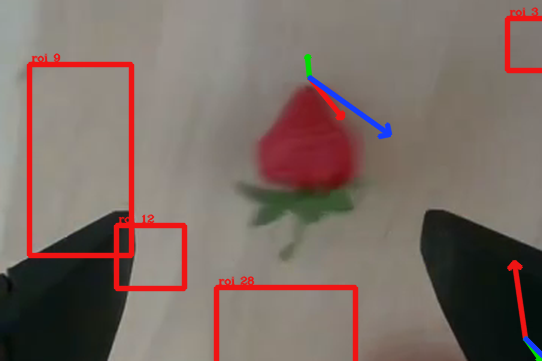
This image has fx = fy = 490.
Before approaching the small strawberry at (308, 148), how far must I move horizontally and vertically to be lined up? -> 0.5 inches to the right; 0.1 inches up
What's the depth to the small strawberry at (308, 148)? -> 6.1 inches
